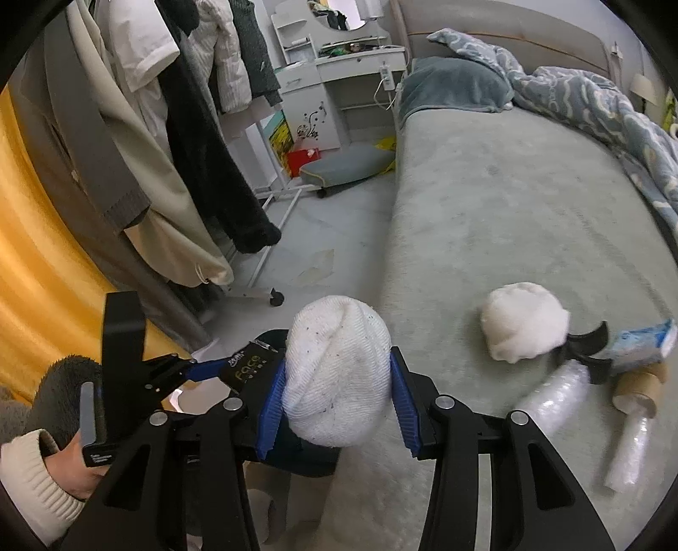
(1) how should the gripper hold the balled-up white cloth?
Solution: squeeze it gently from both sides
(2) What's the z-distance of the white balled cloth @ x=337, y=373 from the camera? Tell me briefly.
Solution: Roughly 9.2 cm.
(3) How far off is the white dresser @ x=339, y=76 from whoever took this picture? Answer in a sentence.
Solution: The white dresser @ x=339, y=76 sits about 107.2 cm away.
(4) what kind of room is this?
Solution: it's a bedroom with a bed, a clothes rack and a white dressing table.
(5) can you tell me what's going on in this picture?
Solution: a gripper is holding a balled-up white cloth beside a bed with a few small items on it, with clothes hanging on a rack to the left and a white dressing table in the back.
